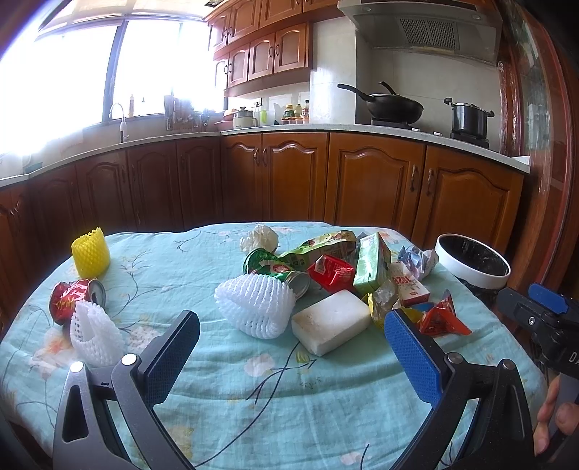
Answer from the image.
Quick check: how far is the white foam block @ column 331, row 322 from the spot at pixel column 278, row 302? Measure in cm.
6.4 centimetres.
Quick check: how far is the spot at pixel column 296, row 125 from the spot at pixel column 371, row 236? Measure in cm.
95.1 centimetres.
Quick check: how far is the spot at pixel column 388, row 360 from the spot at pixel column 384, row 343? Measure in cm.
2.7 centimetres.
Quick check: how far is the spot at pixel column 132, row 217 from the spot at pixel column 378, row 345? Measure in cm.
151.3 centimetres.
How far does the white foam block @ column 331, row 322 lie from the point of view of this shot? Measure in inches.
9.4 inches.
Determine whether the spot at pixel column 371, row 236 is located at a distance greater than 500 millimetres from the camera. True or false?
False.
